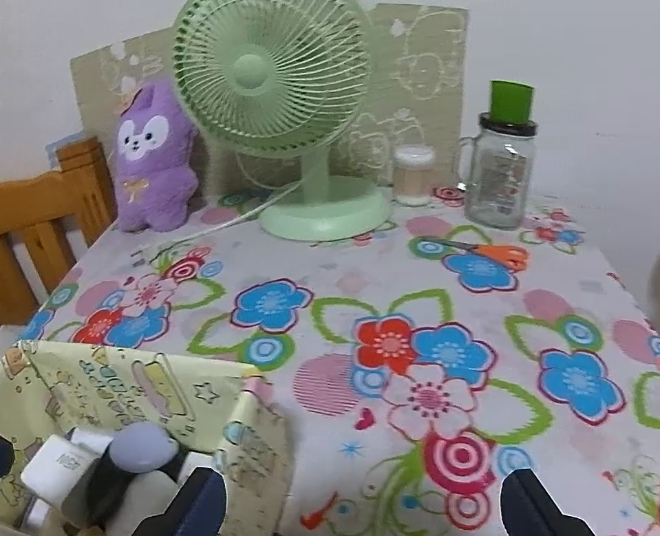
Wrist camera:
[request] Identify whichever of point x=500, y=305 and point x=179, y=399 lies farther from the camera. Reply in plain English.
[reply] Point x=500, y=305 is the farther one.
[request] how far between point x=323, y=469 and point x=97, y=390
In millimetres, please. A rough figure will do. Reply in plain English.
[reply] 157 mm or so.
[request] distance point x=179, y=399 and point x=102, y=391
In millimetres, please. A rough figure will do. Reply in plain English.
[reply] Roughly 62 mm in a straight line.
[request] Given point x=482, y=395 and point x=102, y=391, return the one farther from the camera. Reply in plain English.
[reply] That's point x=482, y=395.
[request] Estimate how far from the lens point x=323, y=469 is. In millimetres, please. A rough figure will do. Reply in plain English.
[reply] The depth is 251 mm.
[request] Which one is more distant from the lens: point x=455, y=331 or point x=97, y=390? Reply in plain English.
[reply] Point x=455, y=331.
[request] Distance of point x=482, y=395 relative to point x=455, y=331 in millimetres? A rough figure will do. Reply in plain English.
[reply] Just about 75 mm.
